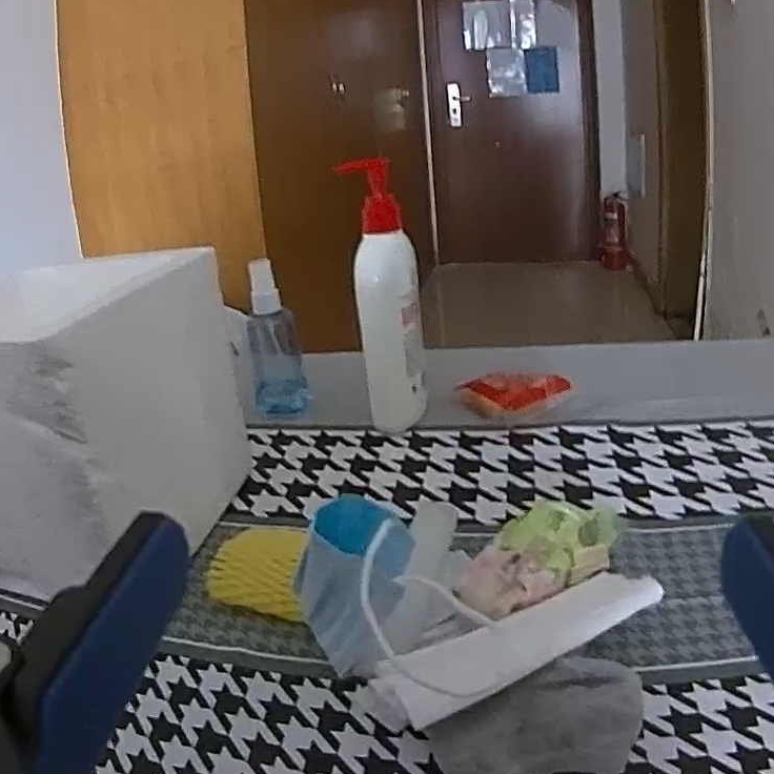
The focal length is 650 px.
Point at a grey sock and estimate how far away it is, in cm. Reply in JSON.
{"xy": [543, 721], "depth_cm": 20.3}
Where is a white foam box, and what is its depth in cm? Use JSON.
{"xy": [64, 411], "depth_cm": 24.4}
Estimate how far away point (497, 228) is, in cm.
396.0
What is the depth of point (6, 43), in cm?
118.9
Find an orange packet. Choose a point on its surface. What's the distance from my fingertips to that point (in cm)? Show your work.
Where the fingertips would meet: pixel (458, 511), depth ≈ 12.9 cm
Orange packet: pixel (514, 394), depth ≈ 47.7 cm
Forward = object depth − fingertip depth = 47.7 − 12.9 = 34.8 cm
Right of the fingertips ≈ 4.5 cm
Down from the fingertips ≈ 0.9 cm
Distance = √(forward² + right² + down²) = √(34.8² + 4.5² + 0.9²) = 35.1 cm
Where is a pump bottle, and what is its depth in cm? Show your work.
Pixel: (389, 317)
Opposite edges: (355, 298), (419, 289)
Size in pixels = √((419 − 355)² + (298 − 289)²) = 65 px
Physical size ≈ 4.7 cm
Depth = focal length × physical size / size in pixels = 650 × 4.7 / 65 = 47.0 cm
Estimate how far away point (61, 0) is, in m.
1.337
